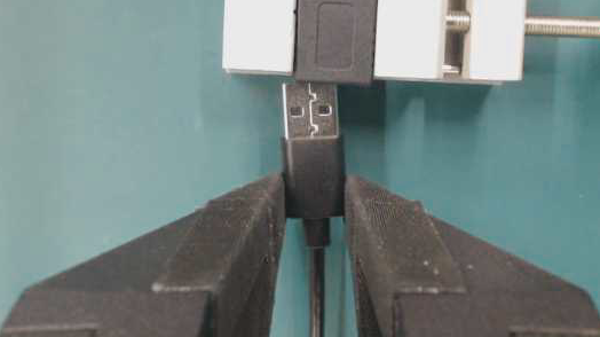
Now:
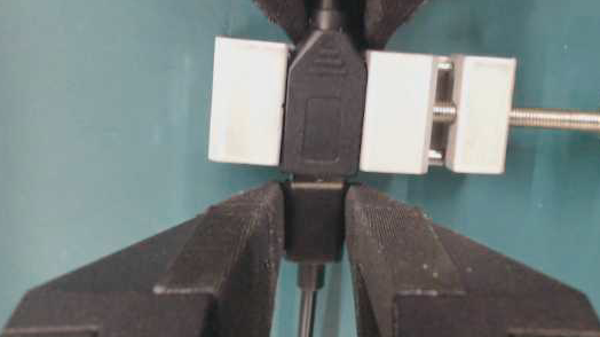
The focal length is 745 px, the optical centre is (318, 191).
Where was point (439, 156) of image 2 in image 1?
[455, 71]
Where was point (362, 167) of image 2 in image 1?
[377, 76]
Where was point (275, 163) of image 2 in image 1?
[289, 71]
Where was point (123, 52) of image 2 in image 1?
out of view
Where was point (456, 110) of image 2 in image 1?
[470, 18]
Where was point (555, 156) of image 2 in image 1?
[574, 68]
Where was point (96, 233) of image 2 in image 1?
[114, 153]
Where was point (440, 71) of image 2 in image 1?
out of view
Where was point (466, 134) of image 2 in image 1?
[481, 41]
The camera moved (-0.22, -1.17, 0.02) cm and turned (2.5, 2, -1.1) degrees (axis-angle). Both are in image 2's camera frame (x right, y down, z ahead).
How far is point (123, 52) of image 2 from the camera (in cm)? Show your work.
Same point in image 1: out of view, so can't triangulate
Depth by eye ≈ 16.3 cm
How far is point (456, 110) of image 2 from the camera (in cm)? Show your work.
Same point in image 1: (470, 18)
Lens distortion: small
With the camera's turn undone = (470, 18) rotated by (-2.5, -2, 1.1) degrees = (445, 56)
Disparity in y = 56 - 110 = -54 px
Pixels from centre = 56 - 191 = -135 px
Depth = (focal length · move down - pixels from centre · move ahead) / disparity = (745 · (-1.17) - (-135) · 0.02) / (-54) = (-871.65 - (-2.7)) / (-54) = -868.95 / (-54) = 16.1 cm
